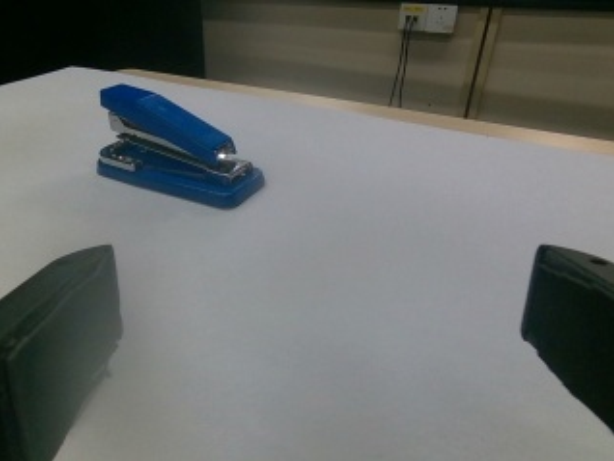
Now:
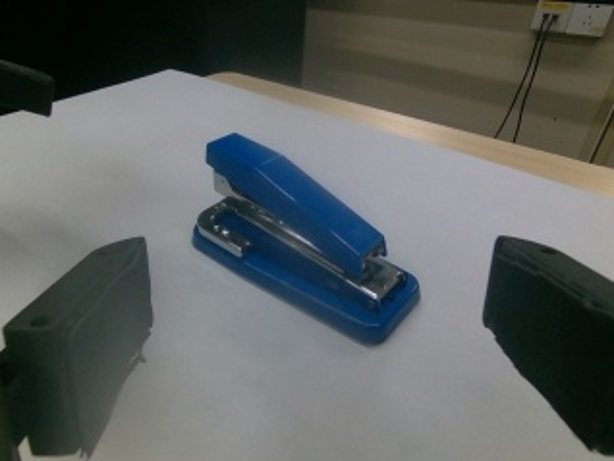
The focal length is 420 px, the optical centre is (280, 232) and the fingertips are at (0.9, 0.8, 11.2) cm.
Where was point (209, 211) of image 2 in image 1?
[109, 146]
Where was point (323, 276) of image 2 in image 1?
[194, 172]
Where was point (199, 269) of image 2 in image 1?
[103, 187]
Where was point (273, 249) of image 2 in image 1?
[157, 162]
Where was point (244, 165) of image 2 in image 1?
[128, 101]
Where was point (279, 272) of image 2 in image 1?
[162, 176]
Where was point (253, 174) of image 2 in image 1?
[136, 106]
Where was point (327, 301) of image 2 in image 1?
[194, 185]
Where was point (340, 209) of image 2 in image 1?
[201, 123]
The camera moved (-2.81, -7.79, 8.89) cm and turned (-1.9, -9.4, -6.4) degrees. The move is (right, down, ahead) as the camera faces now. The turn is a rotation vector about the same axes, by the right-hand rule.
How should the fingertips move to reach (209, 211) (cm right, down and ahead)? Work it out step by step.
In image 1: (109, 146)
Lens distortion: small
With the camera's turn undone = (109, 146) rotated by (1.9, 9.4, 6.4) degrees = (195, 122)
Shift in y = 122 − 211 = -89 px
Pixels from centre = 122 − 232 = -110 px
Depth = (focal length × move down − pixels from centre × move ahead) / shift = (420 × (-7.79) − (-110) × 8.89) / (-89) = (-3271.8 − (-977.9)) / (-89) = -2293.9 / (-89) = 25.8 cm
Right of the camera = (x − centre x) × depth / focal length = (209 − 280) × 25.8 / 420 = -4.4 cm
Down from the camera = (y − centre y) × depth / focal length = (211 − 232) × 25.8 / 420 = -1.3 cm
From the fingertips = (right, down, depth) − fingertips = (-4.4, -1.3, 25.8) − (0.9, 0.8, 11.2) = (-5.3, -2.1, 14.6) cm
Between the fingers? no
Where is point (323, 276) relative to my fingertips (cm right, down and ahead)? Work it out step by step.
In image 1: (194, 172)
Lens distortion: small
With the camera's turn undone = (194, 172) rotated by (1.9, 9.4, 6.4) degrees = (272, 154)
Shift in y = 154 − 276 = -122 px
Pixels from centre = 154 − 232 = -78 px
Depth = (focal length × move down − pixels from centre × move ahead) / shift = (420 × (-7.79) − (-78) × 8.89) / (-122) = (-3271.8 − (-693.42)) / (-122) = -2578.38 / (-122) = 21.1 cm
Right of the camera = (x − centre x) × depth / focal length = (323 − 280) × 21.1 / 420 = 2.2 cm
Down from the camera = (y − centre y) × depth / focal length = (276 − 232) × 21.1 / 420 = 2.2 cm
From the fingertips = (right, down, depth) − fingertips = (2.2, 2.2, 21.1) − (0.9, 0.8, 11.2) = (1.3, 1.4, 9.9) cm
Between the fingers? no
